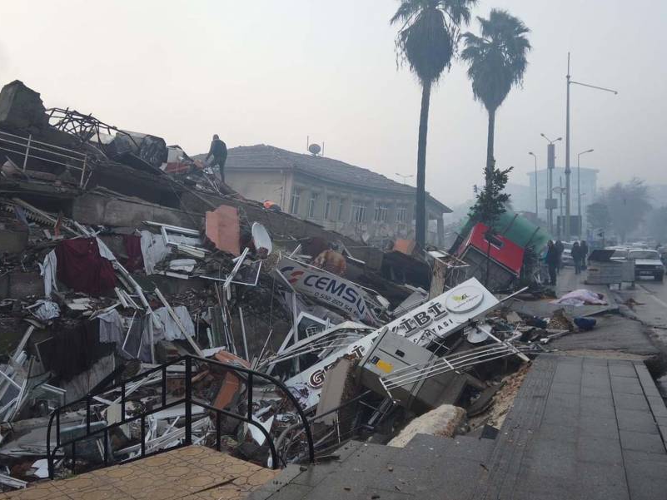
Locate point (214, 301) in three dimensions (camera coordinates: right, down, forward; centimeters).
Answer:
(-297, 129, 1441)

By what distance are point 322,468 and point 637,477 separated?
2.32 meters

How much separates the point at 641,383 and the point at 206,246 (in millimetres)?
11688

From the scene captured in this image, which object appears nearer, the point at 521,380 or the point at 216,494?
the point at 216,494

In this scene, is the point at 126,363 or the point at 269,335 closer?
the point at 126,363

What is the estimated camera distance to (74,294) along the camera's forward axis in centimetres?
1249

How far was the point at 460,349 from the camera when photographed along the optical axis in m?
9.69

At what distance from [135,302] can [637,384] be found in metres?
10.0

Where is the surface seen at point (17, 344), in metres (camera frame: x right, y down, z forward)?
(-6.11, 1.82, 11.01)

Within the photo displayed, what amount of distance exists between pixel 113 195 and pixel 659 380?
13504 mm

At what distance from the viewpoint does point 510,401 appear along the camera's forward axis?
7008mm

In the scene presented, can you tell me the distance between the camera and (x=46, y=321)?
11430 millimetres

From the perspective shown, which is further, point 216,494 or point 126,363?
point 126,363

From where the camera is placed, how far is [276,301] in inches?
604

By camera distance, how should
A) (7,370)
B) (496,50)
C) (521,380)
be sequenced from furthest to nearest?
(496,50) → (7,370) → (521,380)

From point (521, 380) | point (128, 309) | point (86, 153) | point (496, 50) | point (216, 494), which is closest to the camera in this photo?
point (216, 494)

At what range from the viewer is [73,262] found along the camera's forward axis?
1275cm

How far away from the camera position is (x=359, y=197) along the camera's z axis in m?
38.8

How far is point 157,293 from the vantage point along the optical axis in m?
13.5

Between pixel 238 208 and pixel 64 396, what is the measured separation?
9.38 metres

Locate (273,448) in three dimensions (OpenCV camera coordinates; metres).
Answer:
(-0.53, 1.76, 5.15)

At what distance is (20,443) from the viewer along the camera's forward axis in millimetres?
8899

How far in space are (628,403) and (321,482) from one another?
12.2 feet
